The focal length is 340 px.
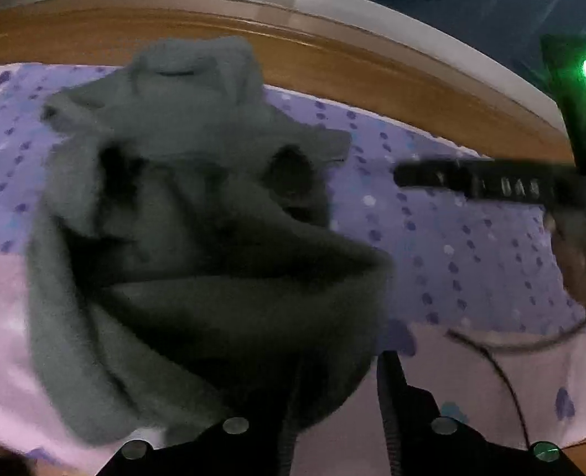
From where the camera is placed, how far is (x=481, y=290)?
323mm

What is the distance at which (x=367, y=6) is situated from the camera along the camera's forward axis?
0.417 m

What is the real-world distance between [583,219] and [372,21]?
42.6cm

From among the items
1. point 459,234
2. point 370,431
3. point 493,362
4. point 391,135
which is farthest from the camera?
point 391,135

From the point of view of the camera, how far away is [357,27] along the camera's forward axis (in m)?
0.446

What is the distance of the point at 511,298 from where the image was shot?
328 millimetres

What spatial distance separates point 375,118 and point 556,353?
1.289 ft

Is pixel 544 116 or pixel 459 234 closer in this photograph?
pixel 459 234

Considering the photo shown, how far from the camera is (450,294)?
30.8 centimetres

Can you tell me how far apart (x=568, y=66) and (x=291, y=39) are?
0.331 m

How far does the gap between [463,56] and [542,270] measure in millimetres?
367

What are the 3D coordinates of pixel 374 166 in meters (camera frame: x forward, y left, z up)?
(0.387, -0.093, 0.085)

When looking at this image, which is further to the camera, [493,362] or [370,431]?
[493,362]

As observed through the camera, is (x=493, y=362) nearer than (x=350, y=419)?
No

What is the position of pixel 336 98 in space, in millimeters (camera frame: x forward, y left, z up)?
(440, -54, 193)

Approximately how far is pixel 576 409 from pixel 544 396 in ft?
0.234

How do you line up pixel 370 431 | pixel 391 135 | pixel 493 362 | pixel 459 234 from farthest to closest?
pixel 391 135
pixel 459 234
pixel 493 362
pixel 370 431

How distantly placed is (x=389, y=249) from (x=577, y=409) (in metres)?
0.311

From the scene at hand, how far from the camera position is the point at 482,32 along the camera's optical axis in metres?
0.420

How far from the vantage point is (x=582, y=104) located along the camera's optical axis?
0.427 ft

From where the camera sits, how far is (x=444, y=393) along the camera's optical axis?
24.5 cm

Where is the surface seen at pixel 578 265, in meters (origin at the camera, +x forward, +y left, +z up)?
(0.169, -0.189, -0.013)

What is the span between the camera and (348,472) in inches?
7.66
